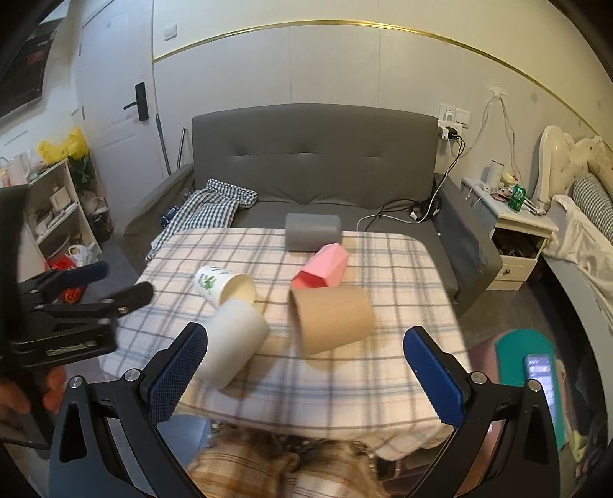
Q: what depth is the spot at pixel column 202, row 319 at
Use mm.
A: Roughly 329 mm from the viewpoint.
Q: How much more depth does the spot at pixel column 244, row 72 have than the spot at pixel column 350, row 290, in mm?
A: The spot at pixel column 244, row 72 sits 541 mm further back.
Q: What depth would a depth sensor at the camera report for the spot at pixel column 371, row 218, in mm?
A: Estimated at 927 mm.
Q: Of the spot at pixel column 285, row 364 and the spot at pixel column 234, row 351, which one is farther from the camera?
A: the spot at pixel column 285, row 364
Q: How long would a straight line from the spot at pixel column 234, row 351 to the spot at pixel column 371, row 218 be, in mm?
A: I get 815 mm.
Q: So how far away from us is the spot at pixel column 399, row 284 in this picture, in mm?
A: It's roughly 382 mm from the lens.
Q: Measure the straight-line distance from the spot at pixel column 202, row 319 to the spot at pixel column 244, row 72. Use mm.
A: Close to 1077 mm.
